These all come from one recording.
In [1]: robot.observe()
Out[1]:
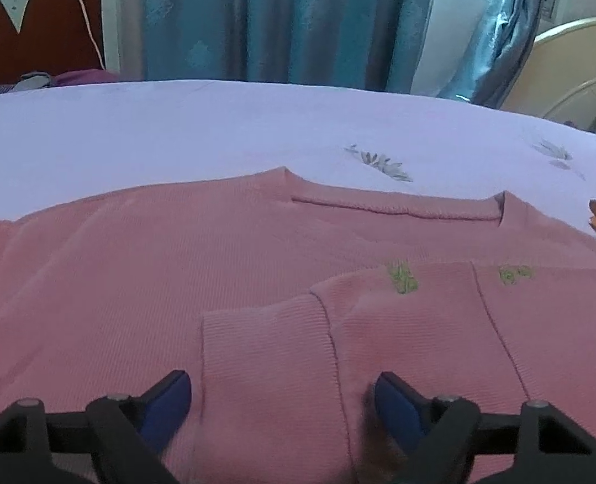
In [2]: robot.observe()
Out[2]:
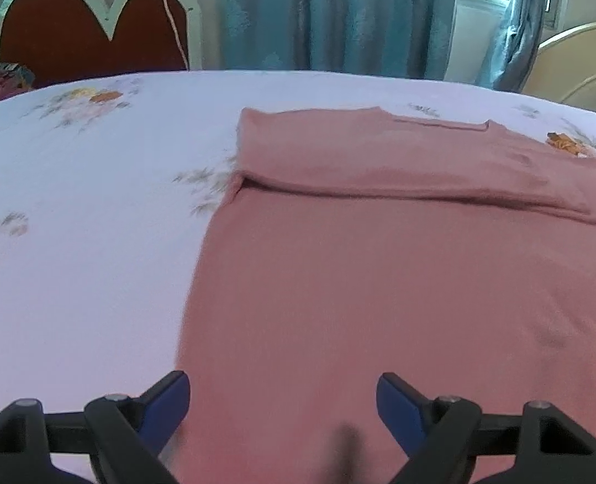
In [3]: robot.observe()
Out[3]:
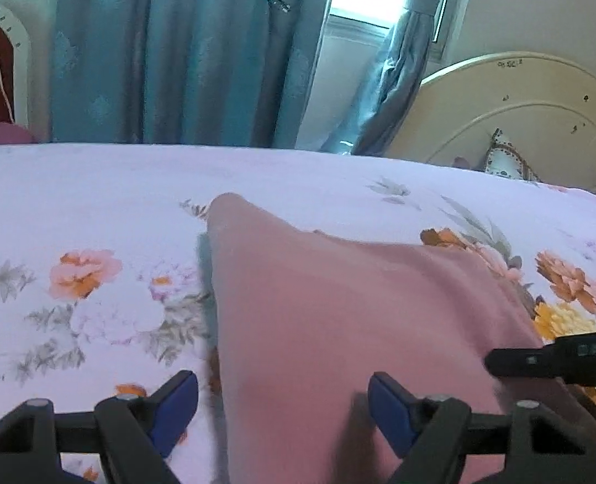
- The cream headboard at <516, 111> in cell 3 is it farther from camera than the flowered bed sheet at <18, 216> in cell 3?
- yes
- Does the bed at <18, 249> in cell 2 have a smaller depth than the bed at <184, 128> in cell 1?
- yes
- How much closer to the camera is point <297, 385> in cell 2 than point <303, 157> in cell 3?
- 33.2 cm
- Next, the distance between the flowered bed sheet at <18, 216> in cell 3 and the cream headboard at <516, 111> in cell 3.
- 167.3 cm
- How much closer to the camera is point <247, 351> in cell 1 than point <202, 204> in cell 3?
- 22.4 cm
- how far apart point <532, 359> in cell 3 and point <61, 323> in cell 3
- 28.3 cm
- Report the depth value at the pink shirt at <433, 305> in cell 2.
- 25.0 cm
